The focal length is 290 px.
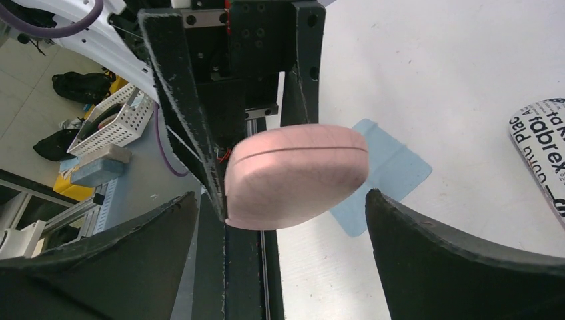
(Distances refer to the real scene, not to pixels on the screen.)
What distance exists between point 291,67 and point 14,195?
3000 millimetres

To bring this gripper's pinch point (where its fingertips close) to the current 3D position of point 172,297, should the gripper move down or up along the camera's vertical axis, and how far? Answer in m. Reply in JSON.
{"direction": "down", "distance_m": 0.037}

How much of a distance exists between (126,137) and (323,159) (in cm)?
85.6

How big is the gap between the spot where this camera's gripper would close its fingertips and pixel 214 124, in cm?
9.9

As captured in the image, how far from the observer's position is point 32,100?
7.989 ft

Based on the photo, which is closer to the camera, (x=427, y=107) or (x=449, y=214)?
(x=449, y=214)

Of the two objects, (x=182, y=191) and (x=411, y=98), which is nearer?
(x=411, y=98)

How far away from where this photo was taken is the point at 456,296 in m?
0.072

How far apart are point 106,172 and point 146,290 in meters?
0.809

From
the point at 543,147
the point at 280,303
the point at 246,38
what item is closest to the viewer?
the point at 246,38

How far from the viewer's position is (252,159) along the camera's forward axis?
0.111 metres

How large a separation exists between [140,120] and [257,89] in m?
0.713

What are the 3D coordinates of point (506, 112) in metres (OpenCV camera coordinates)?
(0.264, -0.059, 0.337)

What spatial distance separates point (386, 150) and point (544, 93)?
7.12 inches

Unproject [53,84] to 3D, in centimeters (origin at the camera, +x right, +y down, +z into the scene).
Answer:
(-211.8, -72.2, 262.8)

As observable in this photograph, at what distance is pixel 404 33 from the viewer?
48.6 cm

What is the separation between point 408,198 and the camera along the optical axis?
1.152 feet

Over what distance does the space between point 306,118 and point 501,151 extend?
0.860ft

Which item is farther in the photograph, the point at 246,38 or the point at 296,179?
the point at 246,38

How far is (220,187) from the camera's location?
0.578 ft

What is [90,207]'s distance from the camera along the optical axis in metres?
0.791

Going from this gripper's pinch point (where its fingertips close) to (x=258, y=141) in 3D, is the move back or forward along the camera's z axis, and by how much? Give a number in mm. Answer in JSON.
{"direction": "back", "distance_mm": 37}

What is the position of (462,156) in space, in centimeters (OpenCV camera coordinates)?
(21.5, -0.7, 34.1)

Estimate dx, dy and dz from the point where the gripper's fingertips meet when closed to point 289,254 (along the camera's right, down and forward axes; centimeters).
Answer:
(1.0, 11.0, 25.2)

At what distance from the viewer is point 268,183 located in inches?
4.41

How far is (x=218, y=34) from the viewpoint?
7.28 inches

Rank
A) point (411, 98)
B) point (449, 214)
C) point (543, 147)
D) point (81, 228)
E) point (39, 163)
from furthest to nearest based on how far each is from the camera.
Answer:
1. point (39, 163)
2. point (81, 228)
3. point (411, 98)
4. point (449, 214)
5. point (543, 147)
